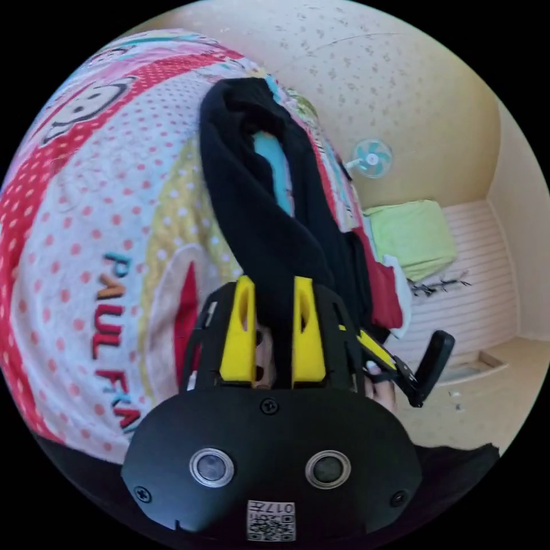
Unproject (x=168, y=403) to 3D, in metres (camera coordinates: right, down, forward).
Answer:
(-0.041, 0.046, 0.042)

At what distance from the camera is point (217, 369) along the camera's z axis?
6.2 centimetres

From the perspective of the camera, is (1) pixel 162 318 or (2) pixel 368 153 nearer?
(1) pixel 162 318

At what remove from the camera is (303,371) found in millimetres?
63

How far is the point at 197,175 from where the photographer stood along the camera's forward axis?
14.9cm

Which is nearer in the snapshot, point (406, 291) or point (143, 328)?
point (143, 328)

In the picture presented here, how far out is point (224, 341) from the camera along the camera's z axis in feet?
0.242

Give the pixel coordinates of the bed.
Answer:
[86, 229]

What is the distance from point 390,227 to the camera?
1668 mm

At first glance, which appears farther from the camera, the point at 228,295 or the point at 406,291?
the point at 406,291

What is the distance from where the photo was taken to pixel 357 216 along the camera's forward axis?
96.4 centimetres

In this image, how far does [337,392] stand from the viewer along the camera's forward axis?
49mm

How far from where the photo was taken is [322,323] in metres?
0.084

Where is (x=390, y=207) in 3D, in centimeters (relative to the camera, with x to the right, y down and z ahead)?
(146.5, -95.7, 167.9)

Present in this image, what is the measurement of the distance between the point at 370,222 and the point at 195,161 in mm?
2196

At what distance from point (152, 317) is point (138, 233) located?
67mm

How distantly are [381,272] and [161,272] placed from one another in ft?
2.085

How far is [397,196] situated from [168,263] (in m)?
2.380
